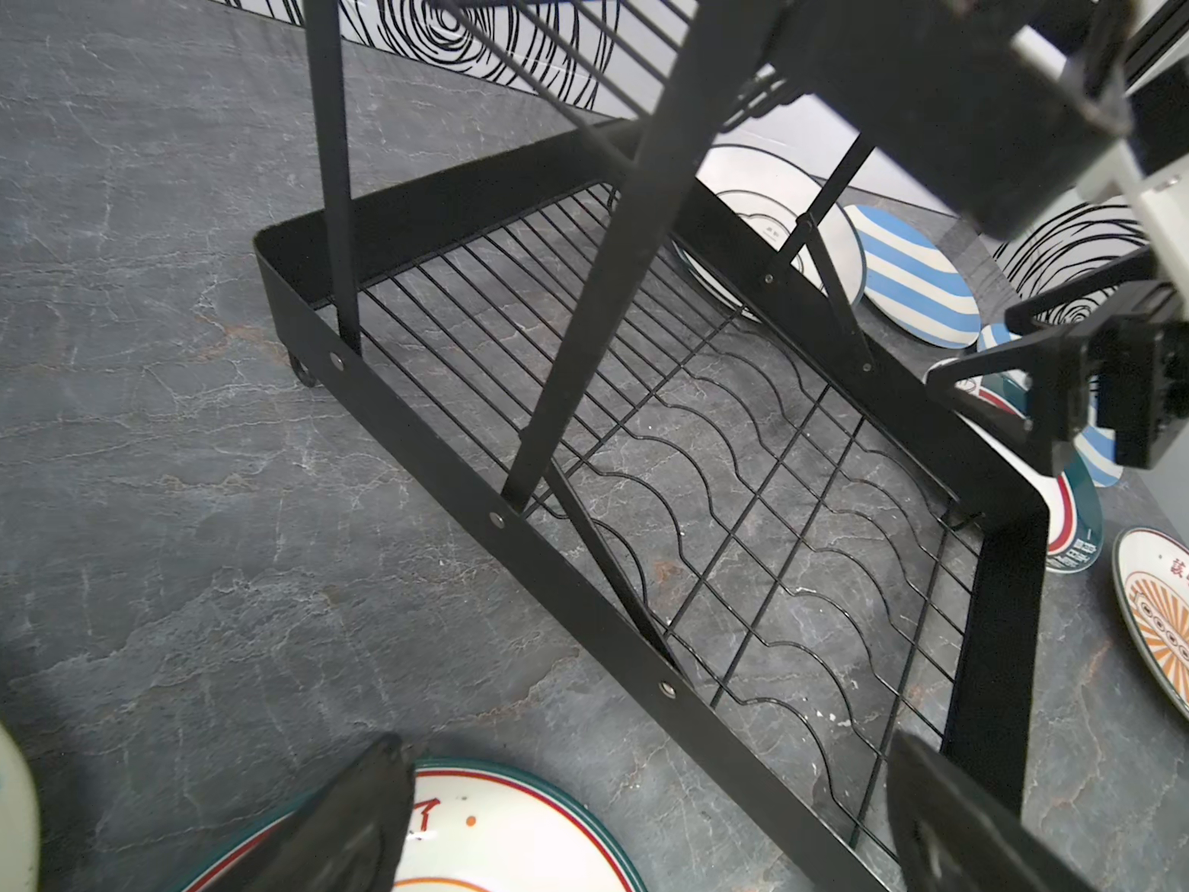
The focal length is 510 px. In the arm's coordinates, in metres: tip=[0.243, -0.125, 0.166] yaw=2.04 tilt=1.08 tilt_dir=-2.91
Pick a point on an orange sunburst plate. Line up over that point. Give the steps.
Orange sunburst plate: at (494, 839)
Spot straight below the gripper: (514, 778)
Gap right in the image: about -0.005 m
Gap up in the image: about -0.019 m
Image right, in the arm's axes = (cos(yaw), sin(yaw)) = (cos(2.04), sin(2.04)) = (-0.452, 0.892)
Image up, in the arm's axes = (-sin(yaw), cos(yaw)) = (-0.892, -0.452)
Move = gap right * image right + gap up * image up = -0.005 * (-0.452, 0.892) + (-0.019) * (-0.892, -0.452) = (0.019, 0.004) m
New position = tip + move = (0.243, -0.125) + (0.019, 0.004) = (0.262, -0.121) m
Length of the move = sqrt(0.019^2 + 0.004^2) = 0.019 m
Already lined up (within 0.02 m)? 0.019 < 0.02, so yes
